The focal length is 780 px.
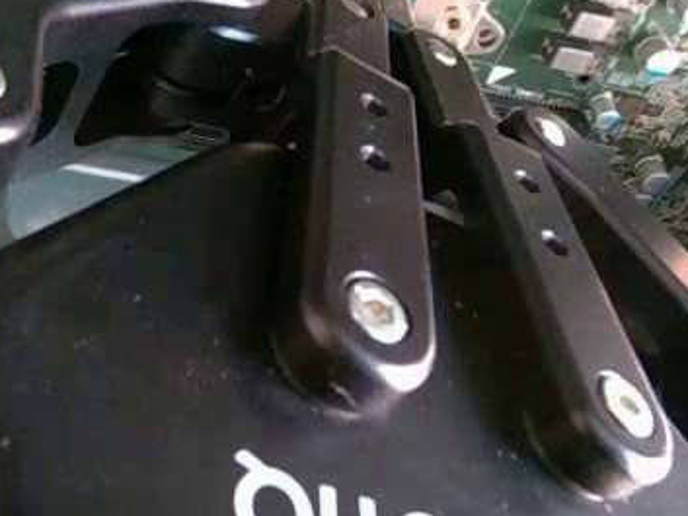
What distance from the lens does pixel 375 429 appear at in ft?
0.206

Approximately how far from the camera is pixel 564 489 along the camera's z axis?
68mm

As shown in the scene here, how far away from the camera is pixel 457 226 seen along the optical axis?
8.9 centimetres

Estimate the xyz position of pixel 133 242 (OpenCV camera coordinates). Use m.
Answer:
(-0.018, -0.001, 0.064)

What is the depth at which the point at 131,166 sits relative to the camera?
224 mm

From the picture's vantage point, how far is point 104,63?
0.090 meters

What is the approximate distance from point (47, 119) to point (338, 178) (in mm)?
39

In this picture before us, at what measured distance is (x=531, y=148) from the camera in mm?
108

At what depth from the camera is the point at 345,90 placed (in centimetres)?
8.7

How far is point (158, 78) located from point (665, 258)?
6.9cm

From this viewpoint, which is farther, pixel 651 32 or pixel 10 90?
pixel 651 32

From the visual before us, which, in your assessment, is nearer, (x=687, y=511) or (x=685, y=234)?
(x=687, y=511)

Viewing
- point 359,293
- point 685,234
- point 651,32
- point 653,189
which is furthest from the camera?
point 685,234

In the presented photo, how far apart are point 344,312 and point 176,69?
0.053 meters

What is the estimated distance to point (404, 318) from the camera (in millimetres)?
65

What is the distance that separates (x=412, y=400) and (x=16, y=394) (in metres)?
0.032

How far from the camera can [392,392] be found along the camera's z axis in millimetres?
62

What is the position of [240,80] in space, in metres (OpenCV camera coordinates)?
(-0.014, -0.024, 0.104)

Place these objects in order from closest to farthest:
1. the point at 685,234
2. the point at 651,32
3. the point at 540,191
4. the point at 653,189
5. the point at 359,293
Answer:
the point at 359,293 → the point at 540,191 → the point at 651,32 → the point at 653,189 → the point at 685,234

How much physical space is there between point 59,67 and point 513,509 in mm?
67

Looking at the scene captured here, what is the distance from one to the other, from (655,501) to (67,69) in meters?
0.076

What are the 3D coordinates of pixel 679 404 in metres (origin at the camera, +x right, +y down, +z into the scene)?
(0.037, 0.016, 0.092)
